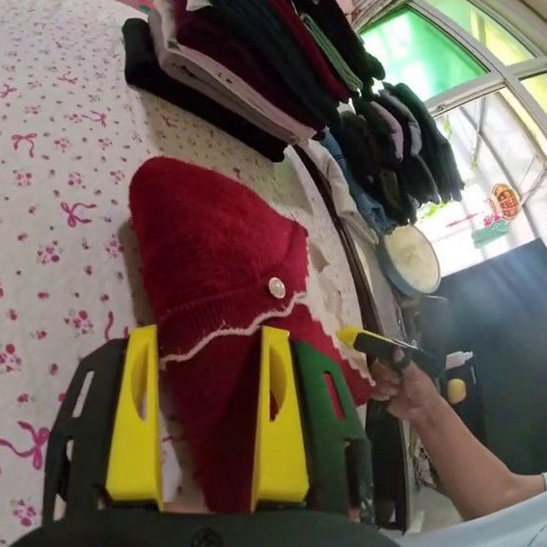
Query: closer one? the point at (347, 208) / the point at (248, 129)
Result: the point at (248, 129)
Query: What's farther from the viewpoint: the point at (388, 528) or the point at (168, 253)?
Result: the point at (388, 528)
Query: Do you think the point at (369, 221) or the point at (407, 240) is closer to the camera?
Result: the point at (369, 221)
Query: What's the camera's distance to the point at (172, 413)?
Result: 0.174 m
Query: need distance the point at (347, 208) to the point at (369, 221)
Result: 0.123 m
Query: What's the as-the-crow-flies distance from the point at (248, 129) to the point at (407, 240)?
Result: 0.832 m
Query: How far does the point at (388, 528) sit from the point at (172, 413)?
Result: 0.961 m
